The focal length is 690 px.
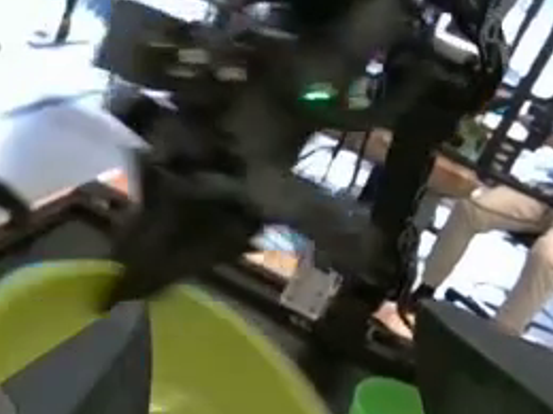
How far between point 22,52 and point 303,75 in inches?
203.59

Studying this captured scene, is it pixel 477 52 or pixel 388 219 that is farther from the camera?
pixel 388 219

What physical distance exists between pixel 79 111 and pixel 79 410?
4.500 meters

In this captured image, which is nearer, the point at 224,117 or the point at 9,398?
the point at 9,398

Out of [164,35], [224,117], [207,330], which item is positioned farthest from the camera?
[207,330]

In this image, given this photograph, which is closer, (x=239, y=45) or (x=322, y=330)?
(x=239, y=45)

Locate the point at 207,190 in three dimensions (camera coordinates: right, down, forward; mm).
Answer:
(-30, -7, 291)

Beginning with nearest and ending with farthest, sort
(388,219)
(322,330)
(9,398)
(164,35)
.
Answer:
(9,398), (164,35), (388,219), (322,330)

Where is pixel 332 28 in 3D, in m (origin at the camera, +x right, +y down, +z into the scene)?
(0.024, -0.077, 0.302)

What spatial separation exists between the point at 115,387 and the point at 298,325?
30.34 inches

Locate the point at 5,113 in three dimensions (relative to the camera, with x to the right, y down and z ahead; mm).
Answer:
(-1553, -534, 3822)

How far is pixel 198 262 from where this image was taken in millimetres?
313

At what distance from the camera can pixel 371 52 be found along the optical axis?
317mm

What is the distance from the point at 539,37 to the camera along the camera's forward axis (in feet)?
13.871

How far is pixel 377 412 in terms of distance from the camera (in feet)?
2.336

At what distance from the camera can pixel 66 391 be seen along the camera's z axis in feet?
0.235

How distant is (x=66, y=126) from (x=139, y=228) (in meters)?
3.927

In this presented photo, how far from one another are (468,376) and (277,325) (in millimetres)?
745

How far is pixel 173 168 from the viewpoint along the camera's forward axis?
0.306 meters

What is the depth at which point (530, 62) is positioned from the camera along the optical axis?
13.901ft

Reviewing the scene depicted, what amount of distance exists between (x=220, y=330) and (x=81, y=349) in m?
0.263

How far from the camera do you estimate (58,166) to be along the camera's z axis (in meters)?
3.470

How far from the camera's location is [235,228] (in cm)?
30.8
